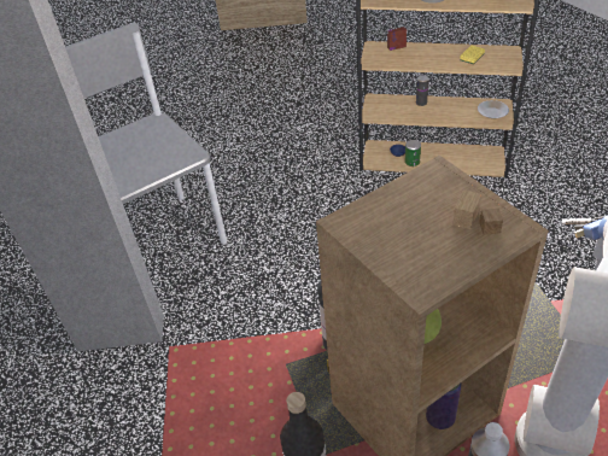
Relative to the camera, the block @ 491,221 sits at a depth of 0.98 m.
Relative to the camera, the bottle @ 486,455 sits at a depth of 1.16 m.
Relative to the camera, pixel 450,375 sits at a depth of 1.12 m.
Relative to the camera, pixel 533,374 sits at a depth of 1.41 m.
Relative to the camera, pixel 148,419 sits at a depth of 2.35 m.
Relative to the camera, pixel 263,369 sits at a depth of 1.49 m.
